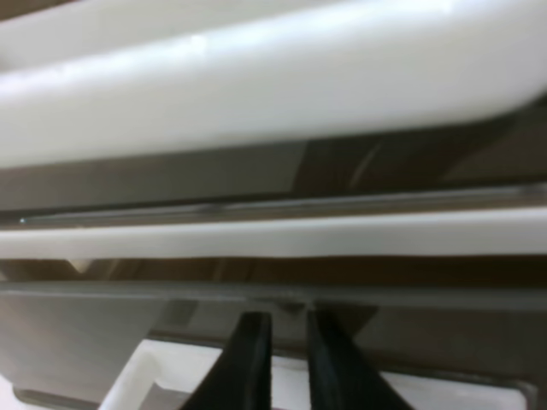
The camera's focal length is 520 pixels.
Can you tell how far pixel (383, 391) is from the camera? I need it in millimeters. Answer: It's 79mm away.
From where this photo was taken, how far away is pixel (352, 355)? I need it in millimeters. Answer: 92mm from the camera.
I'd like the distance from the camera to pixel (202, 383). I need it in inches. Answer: Estimated at 3.3in.
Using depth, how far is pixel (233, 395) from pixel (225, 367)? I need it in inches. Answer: ~0.4in
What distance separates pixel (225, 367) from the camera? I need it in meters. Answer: Somewhere near 0.088m.
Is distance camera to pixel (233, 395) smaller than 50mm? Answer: no
